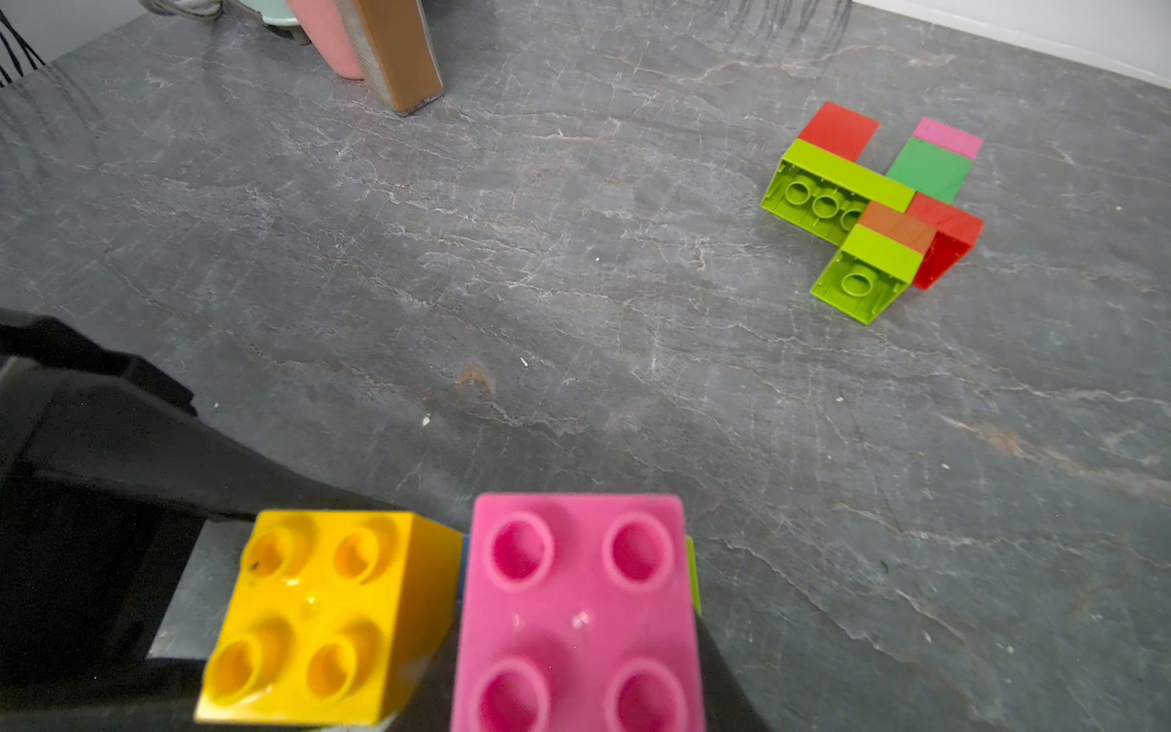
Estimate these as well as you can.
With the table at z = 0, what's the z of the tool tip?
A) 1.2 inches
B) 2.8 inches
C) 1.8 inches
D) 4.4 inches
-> B) 2.8 inches
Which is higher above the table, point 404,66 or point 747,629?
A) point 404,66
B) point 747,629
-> A) point 404,66
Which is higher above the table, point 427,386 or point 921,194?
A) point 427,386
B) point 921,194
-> B) point 921,194
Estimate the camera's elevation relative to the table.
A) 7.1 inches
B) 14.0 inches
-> A) 7.1 inches
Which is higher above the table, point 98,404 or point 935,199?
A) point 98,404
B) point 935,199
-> A) point 98,404
